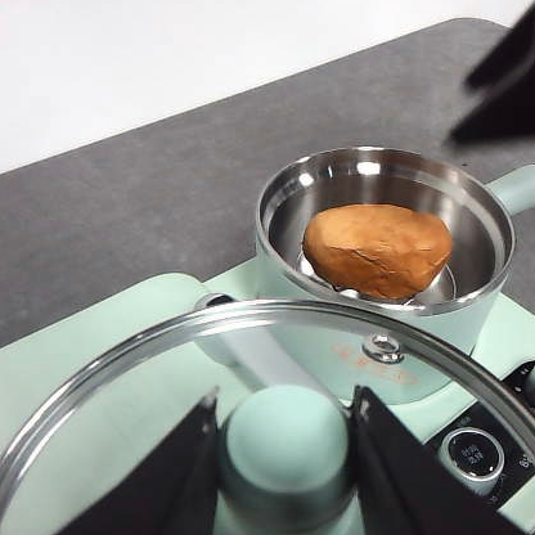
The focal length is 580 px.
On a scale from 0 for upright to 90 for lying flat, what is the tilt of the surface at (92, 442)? roughly 90°
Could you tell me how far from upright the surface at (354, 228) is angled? roughly 84°
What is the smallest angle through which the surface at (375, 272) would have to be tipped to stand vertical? roughly 31°
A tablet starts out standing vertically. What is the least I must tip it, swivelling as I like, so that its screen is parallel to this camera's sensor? roughly 43°
